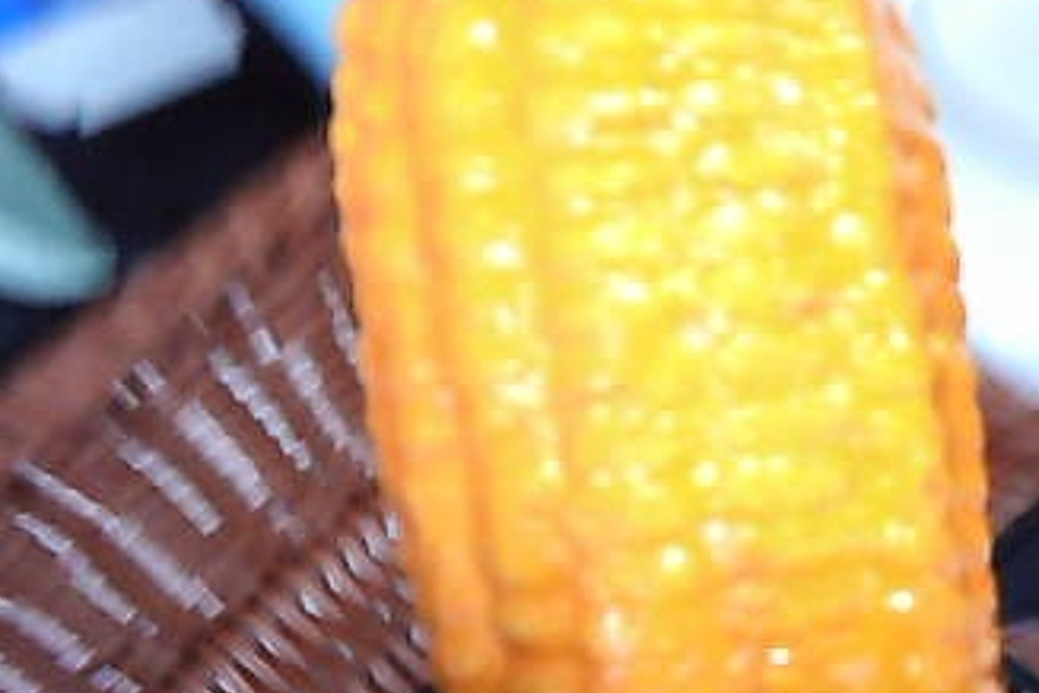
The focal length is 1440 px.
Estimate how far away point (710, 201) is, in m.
0.095
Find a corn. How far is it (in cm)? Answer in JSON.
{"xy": [684, 475], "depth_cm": 9.5}
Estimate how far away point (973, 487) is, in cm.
10.7
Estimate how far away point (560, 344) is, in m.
0.095
